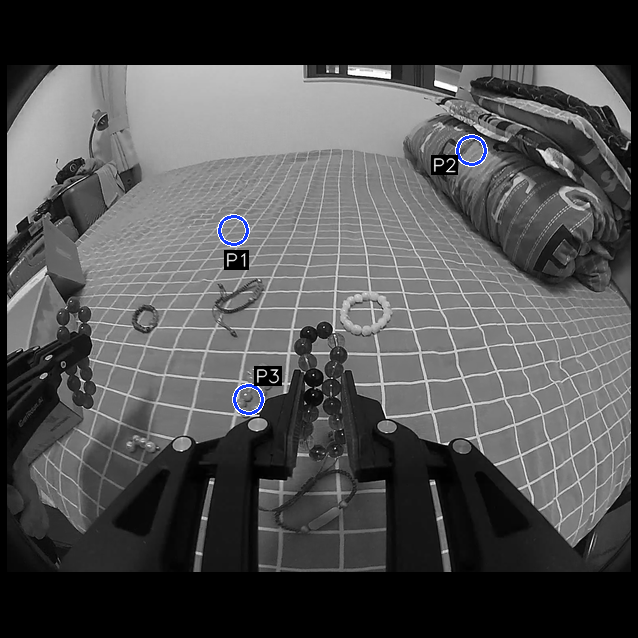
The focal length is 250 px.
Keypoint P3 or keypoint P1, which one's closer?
Keypoint P3
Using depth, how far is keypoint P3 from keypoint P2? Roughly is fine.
78 cm
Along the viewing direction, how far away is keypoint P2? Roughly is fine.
47 cm
